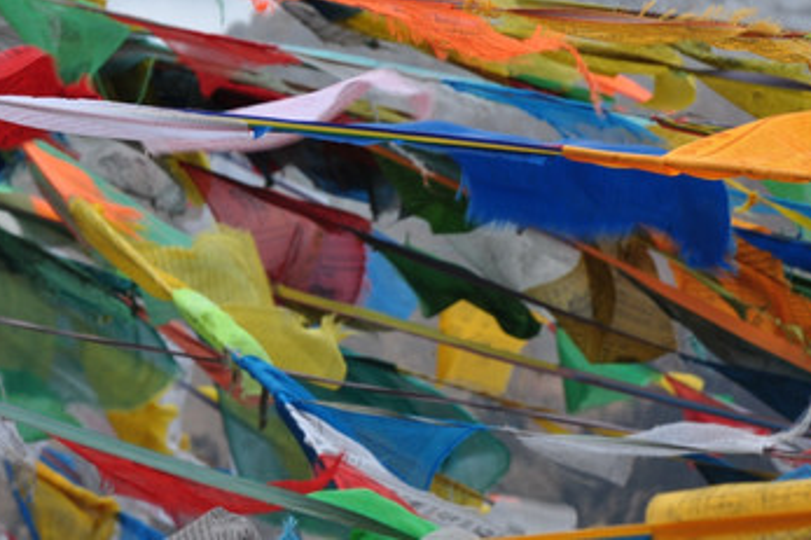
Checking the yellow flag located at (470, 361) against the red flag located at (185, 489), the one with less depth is the red flag.
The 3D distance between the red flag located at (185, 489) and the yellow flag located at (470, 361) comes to 111.7 cm.
